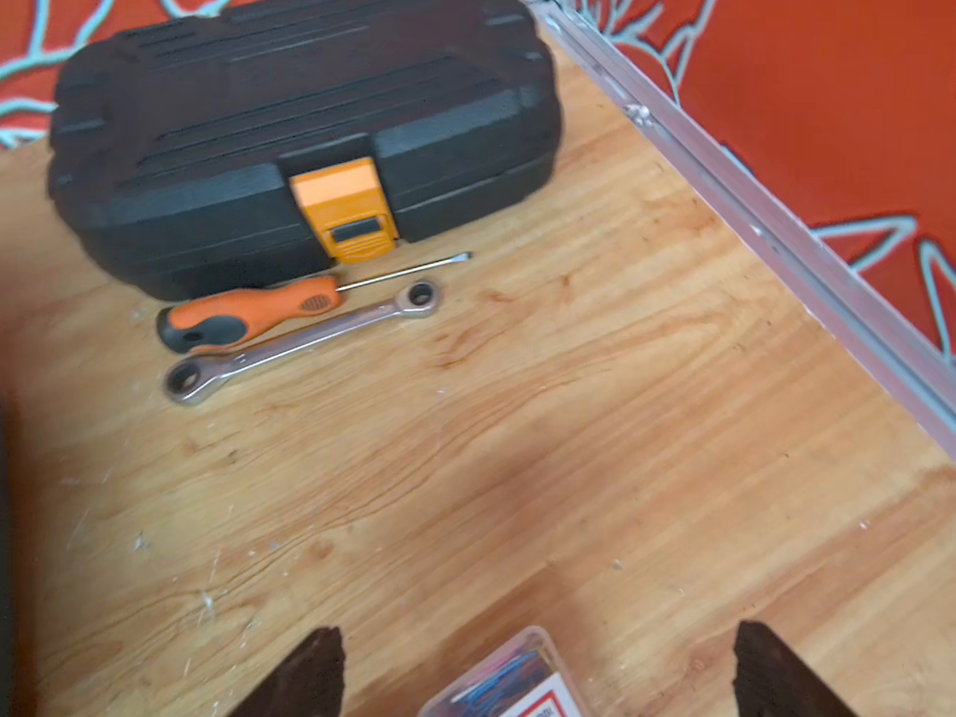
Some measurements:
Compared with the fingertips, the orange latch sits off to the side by 9.7 centimeters to the left.
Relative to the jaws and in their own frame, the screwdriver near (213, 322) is 16.0 centimeters to the left, 0.3 centimeters up and 15.7 centimeters forward.
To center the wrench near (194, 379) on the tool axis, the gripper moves 17.1 centimeters to the left and 2.1 centimeters down.
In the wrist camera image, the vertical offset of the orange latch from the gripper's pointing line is 5.4 centimeters up.
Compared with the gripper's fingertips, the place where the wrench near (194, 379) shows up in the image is higher.
